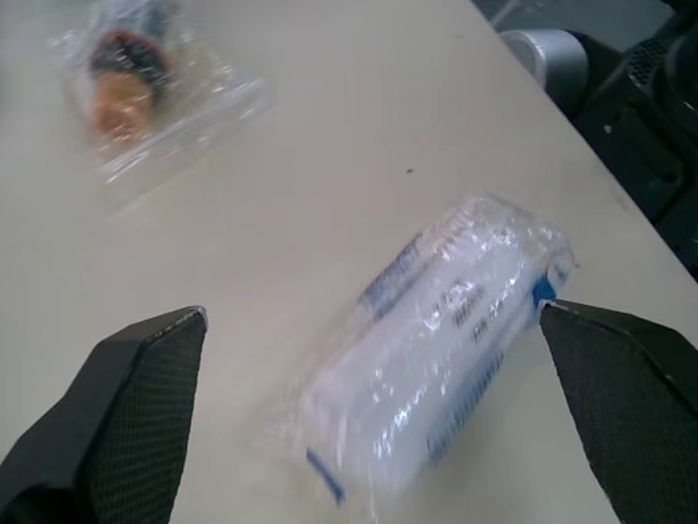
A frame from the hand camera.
distance from camera to point (178, 362): 8.5 cm
estimated depth of point (292, 397): 13.0 cm
point (624, 107) depth (from camera): 30.2 cm
point (550, 250) observed depth: 14.0 cm
3D dist point (87, 446) to point (292, 397): 7.6 cm
